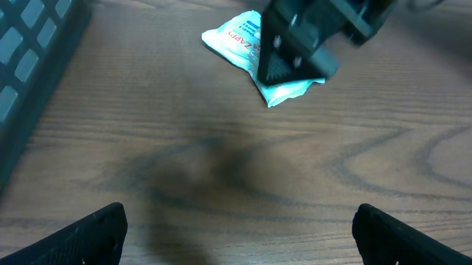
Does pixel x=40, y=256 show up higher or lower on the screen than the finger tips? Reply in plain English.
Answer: Pixel x=40, y=256 is lower in the shot.
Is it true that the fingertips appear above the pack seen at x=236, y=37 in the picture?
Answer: No.
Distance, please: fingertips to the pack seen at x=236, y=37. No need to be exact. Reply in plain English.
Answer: Straight-line range from the fingertips to the pack seen at x=236, y=37: 8 in.
